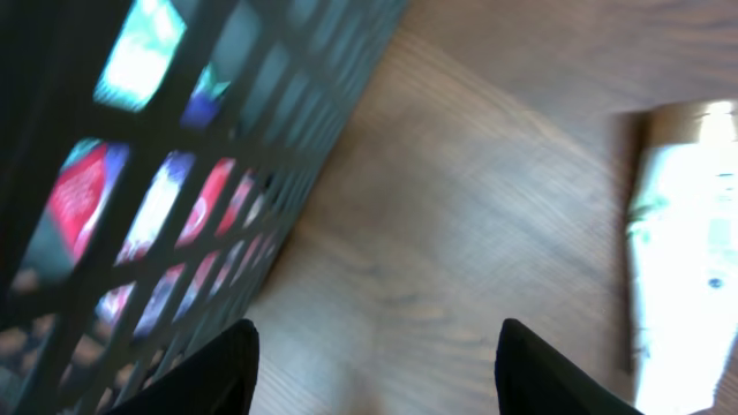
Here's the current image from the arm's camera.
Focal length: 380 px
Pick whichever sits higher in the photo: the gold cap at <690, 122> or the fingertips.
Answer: the gold cap at <690, 122>
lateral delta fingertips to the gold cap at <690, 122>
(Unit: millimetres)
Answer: 191 to the right
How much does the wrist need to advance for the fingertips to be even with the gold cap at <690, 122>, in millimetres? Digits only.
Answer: 150
